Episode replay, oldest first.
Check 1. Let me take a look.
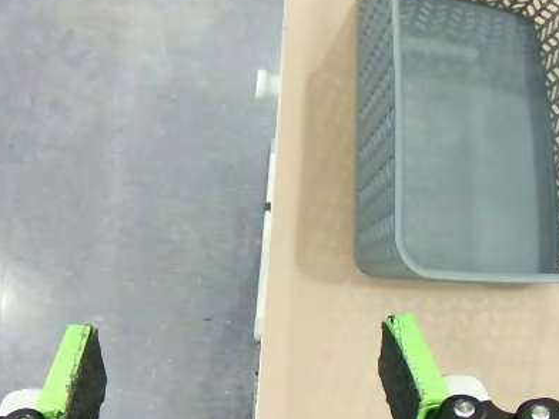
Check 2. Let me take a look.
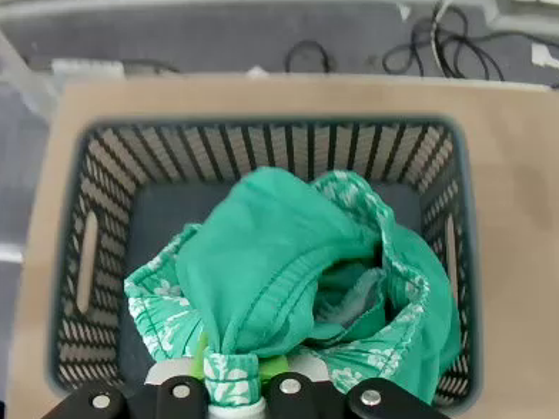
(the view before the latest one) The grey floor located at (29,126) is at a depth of 1.3 meters.
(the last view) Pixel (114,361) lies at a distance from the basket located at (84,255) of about 0.1 meters.
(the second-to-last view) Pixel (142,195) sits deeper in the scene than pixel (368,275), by 0.9 meters.
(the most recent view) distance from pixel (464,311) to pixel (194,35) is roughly 1.5 meters
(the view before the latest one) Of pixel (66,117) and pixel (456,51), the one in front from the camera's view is pixel (456,51).
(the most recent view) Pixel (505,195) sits 0.5 meters from the camera.
